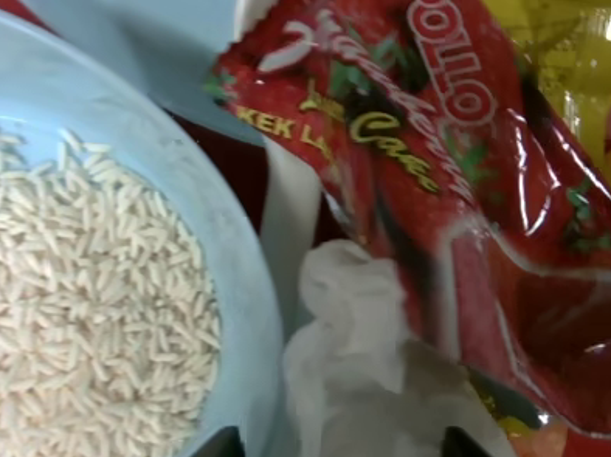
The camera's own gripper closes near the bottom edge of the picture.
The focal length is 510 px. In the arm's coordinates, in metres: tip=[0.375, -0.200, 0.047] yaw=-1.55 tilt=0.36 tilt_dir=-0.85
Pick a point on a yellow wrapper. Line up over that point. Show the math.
Yellow wrapper: pixel (594, 42)
Where the gripper would land: (341, 452)
Offset right in the image ≈ 0.056 m
Offset up in the image ≈ 0.078 m
Image right, in the arm's axes = (cos(yaw), sin(yaw)) = (cos(-1.55), sin(-1.55)) = (0.021, -1.000)
Image up, in the arm's axes = (-sin(yaw), cos(yaw)) = (1.000, 0.021)
Move = offset right * image right + offset up * image up = 0.056 * (0.021, -1.000) + 0.078 * (1.000, 0.021) = (0.079, -0.054) m
Target = tip + move = (0.375, -0.200) + (0.079, -0.054) = (0.454, -0.254) m
Length of the move = sqrt(0.079^2 + (-0.054)^2) = 0.096 m
Lined up before the move (within 0.02 m)? 0.096 >= 0.02, so no
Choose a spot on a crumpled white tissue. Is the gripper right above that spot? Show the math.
Crumpled white tissue: pixel (362, 366)
Where the gripper would land: (341, 452)
Offset right in the image ≈ 0.001 m
Offset up in the image ≈ 0.020 m
Image right, in the arm's axes = (cos(yaw), sin(yaw)) = (cos(-1.55), sin(-1.55)) = (0.021, -1.000)
Image up, in the arm's axes = (-sin(yaw), cos(yaw)) = (1.000, 0.021)
Move = offset right * image right + offset up * image up = 0.001 * (0.021, -1.000) + 0.020 * (1.000, 0.021) = (0.020, -0.001) m
Target = tip + move = (0.375, -0.200) + (0.020, -0.001) = (0.395, -0.201) m
Length of the move = sqrt(0.020^2 + (-0.001)^2) = 0.02002 m
Lined up (within 0.02 m)? 0.02002 >= 0.02, so no
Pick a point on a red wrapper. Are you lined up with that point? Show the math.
Red wrapper: pixel (501, 213)
Where the gripper would land: (341, 452)
Offset right in the image ≈ 0.020 m
Offset up in the image ≈ 0.047 m
Image right, in the arm's axes = (cos(yaw), sin(yaw)) = (cos(-1.55), sin(-1.55)) = (0.021, -1.000)
Image up, in the arm's axes = (-sin(yaw), cos(yaw)) = (1.000, 0.021)
Move = offset right * image right + offset up * image up = 0.020 * (0.021, -1.000) + 0.047 * (1.000, 0.021) = (0.047, -0.019) m
Target = tip + move = (0.375, -0.200) + (0.047, -0.019) = (0.422, -0.219) m
Length of the move = sqrt(0.047^2 + (-0.019)^2) = 0.051 m
Lined up (within 0.02 m)? 0.051 >= 0.02, so no
